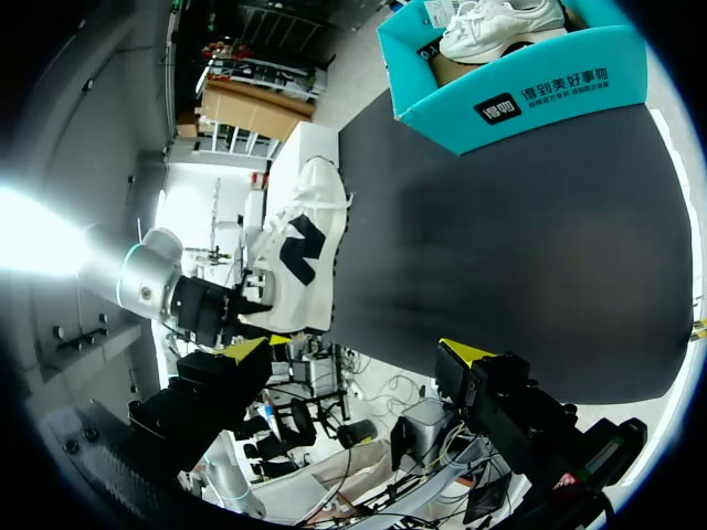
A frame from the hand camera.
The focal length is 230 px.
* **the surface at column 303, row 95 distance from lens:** 284 cm
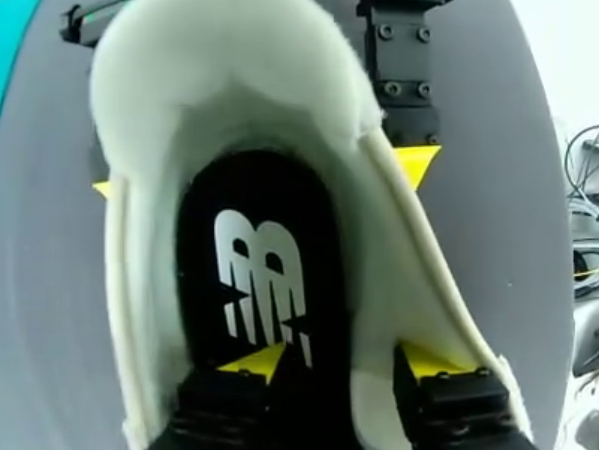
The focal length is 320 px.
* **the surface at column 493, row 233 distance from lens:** 15 cm
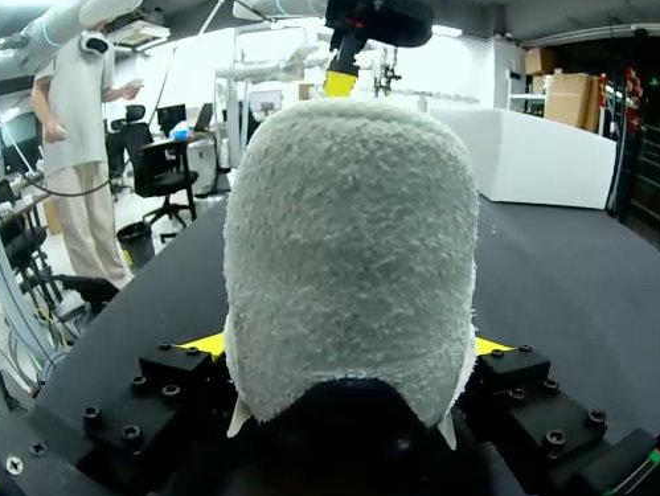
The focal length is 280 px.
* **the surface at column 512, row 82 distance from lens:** 348 cm
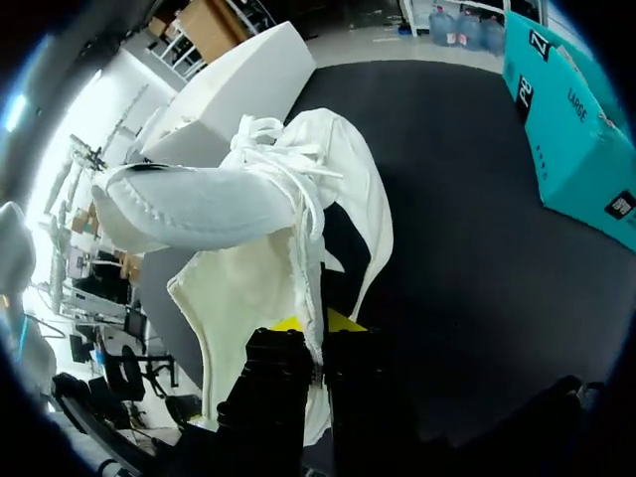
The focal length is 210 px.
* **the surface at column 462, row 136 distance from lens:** 20 cm
